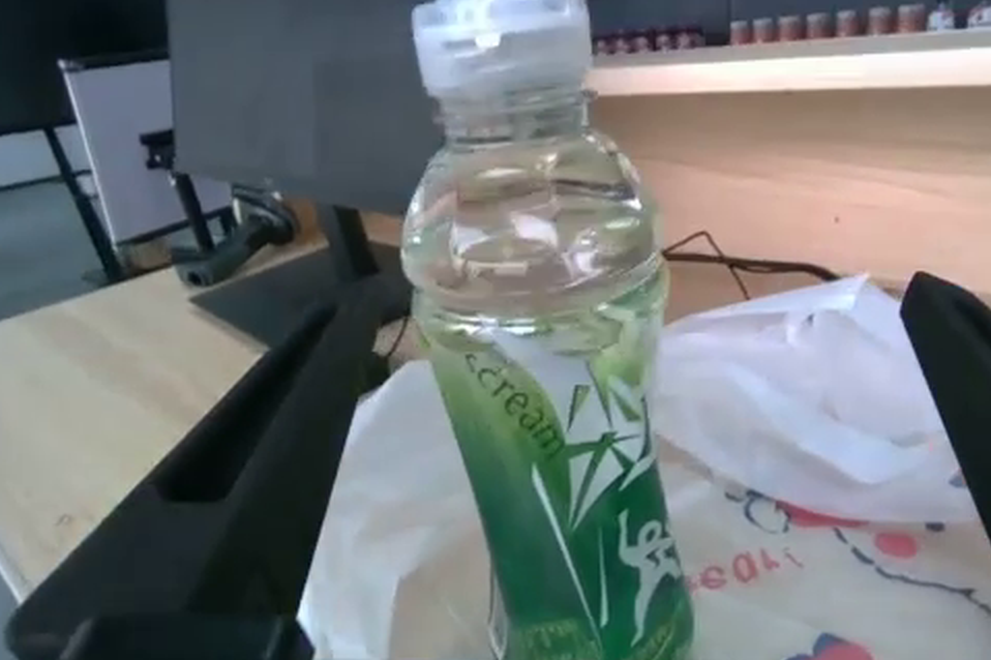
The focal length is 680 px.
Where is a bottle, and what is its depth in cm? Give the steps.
Pixel: (530, 255)
Endpoints: (417, 320), (662, 302)
Span in the image = sqrt((662 - 417)^2 + (320 - 302)^2) = 246 px
Actual span ≈ 6.2 cm
Depth = focal length * actual span / span in the image = 680 * 6.2 / 246 = 17.1 cm
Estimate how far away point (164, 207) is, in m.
1.15
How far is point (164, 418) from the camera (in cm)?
52.0
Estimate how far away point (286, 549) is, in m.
0.08
